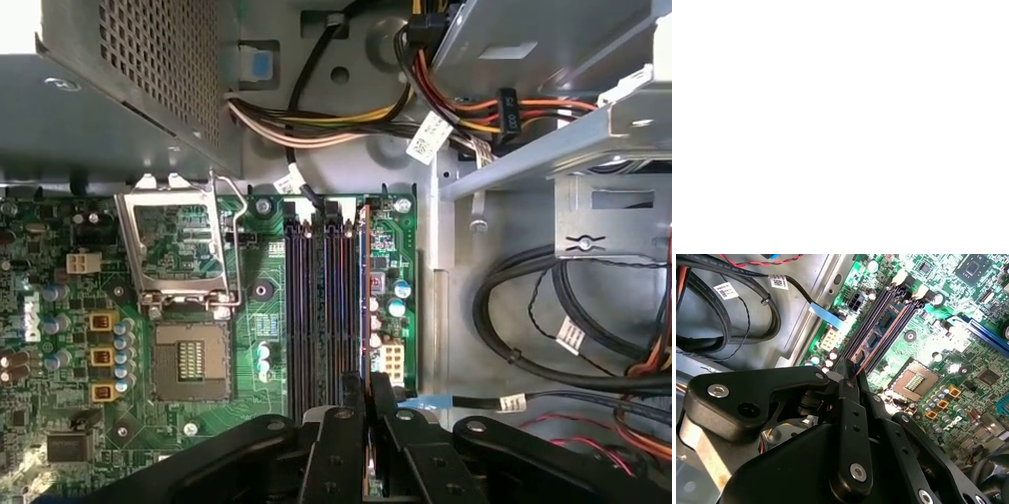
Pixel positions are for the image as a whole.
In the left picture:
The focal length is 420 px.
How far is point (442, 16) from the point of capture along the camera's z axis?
5.84 inches

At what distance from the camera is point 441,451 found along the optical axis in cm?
9.5

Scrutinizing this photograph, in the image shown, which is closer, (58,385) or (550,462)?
(550,462)

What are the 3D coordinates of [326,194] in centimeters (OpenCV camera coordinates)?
(-0.5, -3.2, 21.5)

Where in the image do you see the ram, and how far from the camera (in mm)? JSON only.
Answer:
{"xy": [363, 303], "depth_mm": 209}

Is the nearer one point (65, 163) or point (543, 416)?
point (65, 163)

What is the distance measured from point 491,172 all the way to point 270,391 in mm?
153

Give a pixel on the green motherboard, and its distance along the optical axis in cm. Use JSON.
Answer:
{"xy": [200, 419], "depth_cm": 21.9}

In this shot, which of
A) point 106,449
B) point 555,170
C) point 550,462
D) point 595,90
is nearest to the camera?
point 550,462

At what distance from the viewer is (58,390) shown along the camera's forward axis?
0.219 metres

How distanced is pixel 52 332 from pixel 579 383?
0.872ft

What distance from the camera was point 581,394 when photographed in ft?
0.662

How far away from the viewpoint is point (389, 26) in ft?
0.725

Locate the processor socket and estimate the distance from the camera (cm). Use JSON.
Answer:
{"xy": [188, 362], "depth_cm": 21.7}

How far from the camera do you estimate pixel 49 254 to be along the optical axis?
0.706 feet

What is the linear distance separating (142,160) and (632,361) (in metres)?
0.261

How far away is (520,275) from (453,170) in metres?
0.066

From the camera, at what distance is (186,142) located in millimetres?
144

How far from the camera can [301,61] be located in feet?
0.727

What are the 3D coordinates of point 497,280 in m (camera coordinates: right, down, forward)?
(0.086, 0.013, 0.222)
